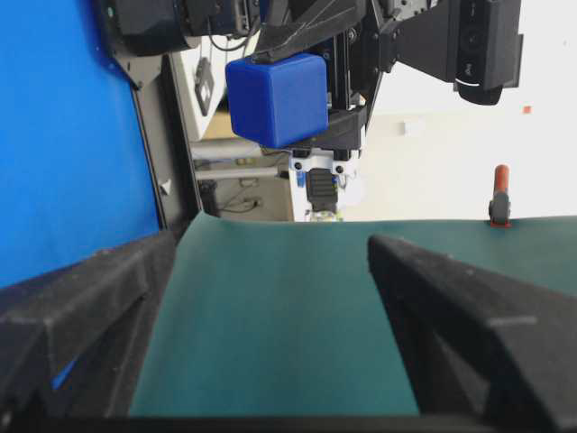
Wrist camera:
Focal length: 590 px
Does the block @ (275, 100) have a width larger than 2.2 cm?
yes
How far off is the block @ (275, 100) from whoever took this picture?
Estimated at 0.289 m.
